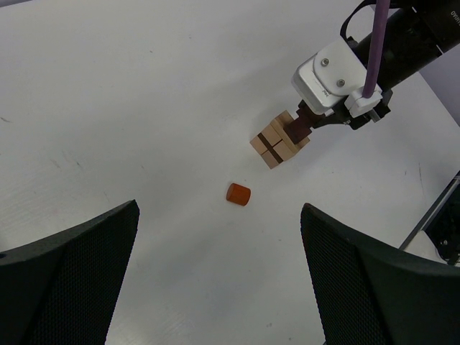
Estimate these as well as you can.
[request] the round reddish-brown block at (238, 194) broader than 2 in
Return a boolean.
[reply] False
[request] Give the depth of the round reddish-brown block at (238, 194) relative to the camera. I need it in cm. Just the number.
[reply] 43.1
